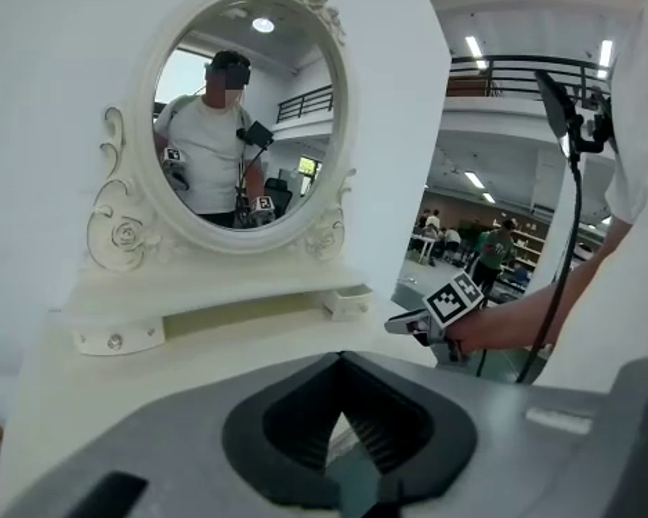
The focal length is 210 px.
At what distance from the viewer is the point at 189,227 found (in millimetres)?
410

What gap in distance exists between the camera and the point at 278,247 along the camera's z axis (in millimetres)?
593

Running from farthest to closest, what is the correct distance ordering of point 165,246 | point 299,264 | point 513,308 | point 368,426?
point 299,264 > point 165,246 > point 513,308 > point 368,426

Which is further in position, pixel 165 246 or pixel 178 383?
pixel 165 246

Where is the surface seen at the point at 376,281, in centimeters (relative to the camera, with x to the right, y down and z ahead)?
(27.2, 11.5, 105.9)

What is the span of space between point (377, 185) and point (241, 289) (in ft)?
2.108

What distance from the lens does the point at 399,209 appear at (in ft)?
3.191

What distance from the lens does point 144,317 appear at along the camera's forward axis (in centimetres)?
30.2

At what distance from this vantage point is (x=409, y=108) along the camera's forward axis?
760mm

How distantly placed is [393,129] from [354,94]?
0.992ft

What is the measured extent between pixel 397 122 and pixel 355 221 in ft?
1.508

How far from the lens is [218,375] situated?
33.9cm

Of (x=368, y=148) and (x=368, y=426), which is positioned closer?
(x=368, y=426)

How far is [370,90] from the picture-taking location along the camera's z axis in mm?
594

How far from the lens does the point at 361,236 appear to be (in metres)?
0.837

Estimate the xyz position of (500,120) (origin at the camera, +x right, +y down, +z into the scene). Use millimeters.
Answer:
(2274, -1799, 1884)

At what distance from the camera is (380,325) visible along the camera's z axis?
2.080ft

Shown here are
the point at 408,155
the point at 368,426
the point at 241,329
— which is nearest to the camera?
the point at 368,426

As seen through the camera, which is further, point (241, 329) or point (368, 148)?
point (368, 148)

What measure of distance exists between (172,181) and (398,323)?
0.567 m

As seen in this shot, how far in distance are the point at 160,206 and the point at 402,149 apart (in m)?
0.908

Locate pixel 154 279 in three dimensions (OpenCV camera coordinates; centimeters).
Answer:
(-36.8, 4.6, 38.5)

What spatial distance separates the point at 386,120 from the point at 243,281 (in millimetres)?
757
